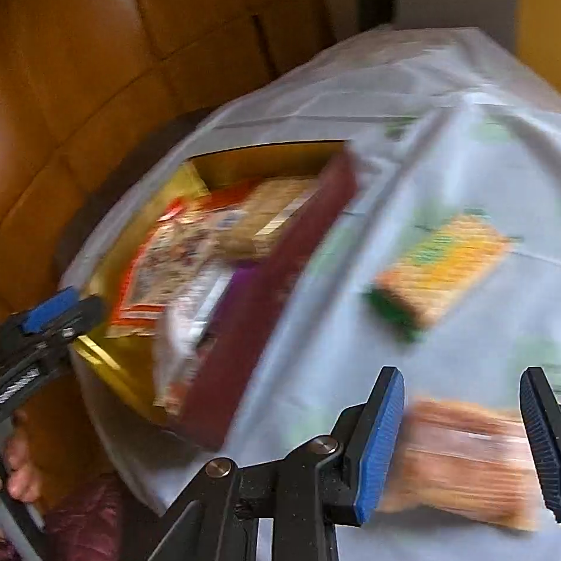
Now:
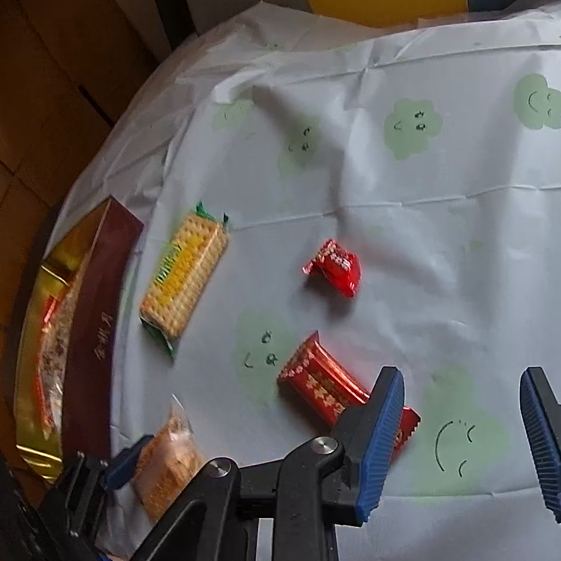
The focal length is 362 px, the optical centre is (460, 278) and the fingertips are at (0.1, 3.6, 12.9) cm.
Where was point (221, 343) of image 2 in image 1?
[489, 353]
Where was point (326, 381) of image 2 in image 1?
out of view
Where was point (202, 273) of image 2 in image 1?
[479, 278]
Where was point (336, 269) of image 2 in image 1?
out of view
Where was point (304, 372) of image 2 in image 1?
out of view
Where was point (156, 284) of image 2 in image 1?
[409, 264]
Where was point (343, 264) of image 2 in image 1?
out of view
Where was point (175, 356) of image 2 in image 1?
[419, 344]
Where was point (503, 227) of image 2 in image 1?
out of view
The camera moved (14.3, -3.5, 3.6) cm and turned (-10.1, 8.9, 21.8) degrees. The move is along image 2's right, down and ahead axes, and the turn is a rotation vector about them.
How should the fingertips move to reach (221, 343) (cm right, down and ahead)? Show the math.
Same point in image 1: (489, 353)
Lens distortion: too large to triangulate
Estimated depth ≈ 19.0 cm
Right of the camera ≈ -15.1 cm
Down from the camera ≈ 4.1 cm
Offset = (right, down, depth) - fingertips = (-15.1, 4.1, 19.0) - (0.1, 3.6, 12.9) = (-15.2, 0.5, 6.1) cm
If I closed now, would that point be between the fingertips? no
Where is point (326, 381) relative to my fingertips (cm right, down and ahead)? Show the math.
Same point in image 1: out of view, so can't triangulate
Estimated depth ≈ 15.9 cm
Right of the camera ≈ -6.4 cm
Down from the camera ≈ 4.9 cm
Offset = (right, down, depth) - fingertips = (-6.4, 4.9, 15.9) - (0.1, 3.6, 12.9) = (-6.5, 1.3, 3.0) cm
If I closed now, would that point be between the fingertips? no
